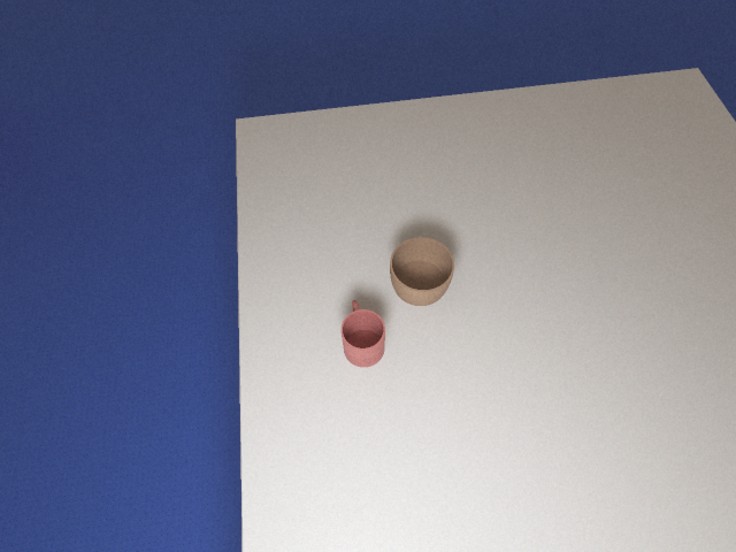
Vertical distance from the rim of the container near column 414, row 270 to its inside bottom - 69 millimeters
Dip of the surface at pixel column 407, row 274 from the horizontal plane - 0°
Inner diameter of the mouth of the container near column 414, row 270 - 114 millimeters
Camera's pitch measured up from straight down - 31°
